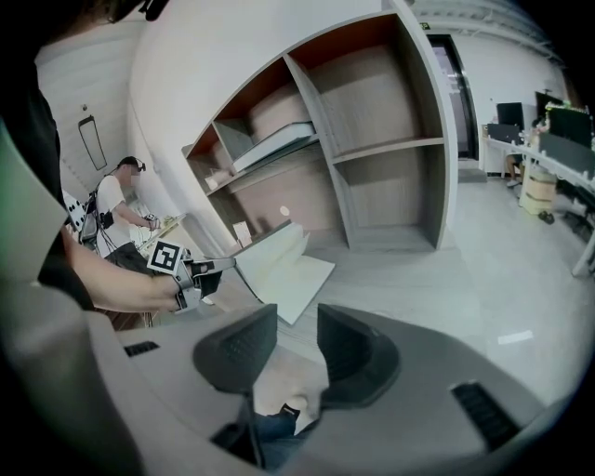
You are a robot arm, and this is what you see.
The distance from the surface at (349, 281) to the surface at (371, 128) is forty-two centimetres.
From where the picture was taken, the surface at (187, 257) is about twenty-six centimetres away.
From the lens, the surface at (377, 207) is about forty-four centimetres away.
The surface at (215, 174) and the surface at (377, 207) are seventy-two centimetres apart.
